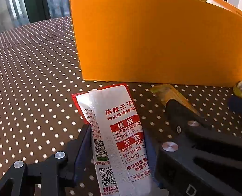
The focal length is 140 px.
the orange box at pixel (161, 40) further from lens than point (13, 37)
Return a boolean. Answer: False
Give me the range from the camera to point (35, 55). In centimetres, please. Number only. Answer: 23.9
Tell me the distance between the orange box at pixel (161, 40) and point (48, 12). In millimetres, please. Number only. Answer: 642
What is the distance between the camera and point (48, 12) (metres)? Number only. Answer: 0.523
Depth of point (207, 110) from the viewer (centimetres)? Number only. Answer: 16.3
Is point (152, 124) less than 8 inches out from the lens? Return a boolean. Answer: True
